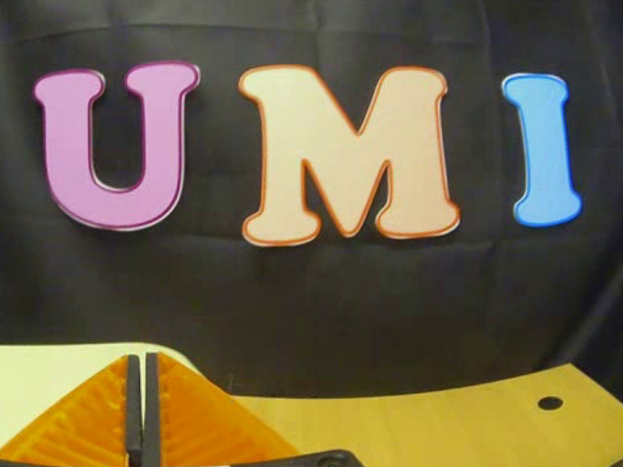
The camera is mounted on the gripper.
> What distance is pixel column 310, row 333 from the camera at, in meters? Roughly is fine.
~0.71 m
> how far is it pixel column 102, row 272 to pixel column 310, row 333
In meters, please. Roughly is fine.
~0.38 m
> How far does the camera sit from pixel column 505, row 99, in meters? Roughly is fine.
~0.67 m
